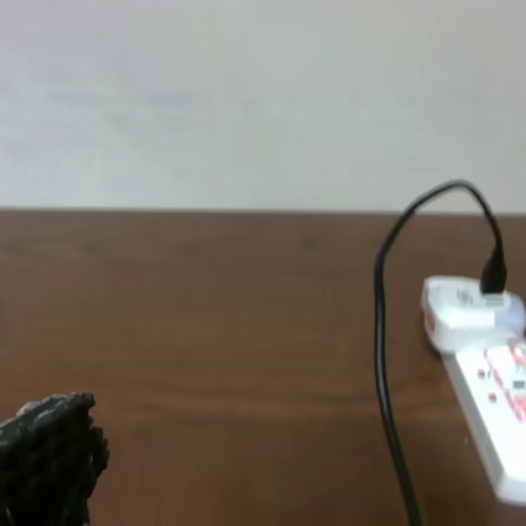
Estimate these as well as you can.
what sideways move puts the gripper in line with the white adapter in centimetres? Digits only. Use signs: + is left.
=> -12.5
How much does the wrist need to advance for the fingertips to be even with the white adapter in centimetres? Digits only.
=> 17.6
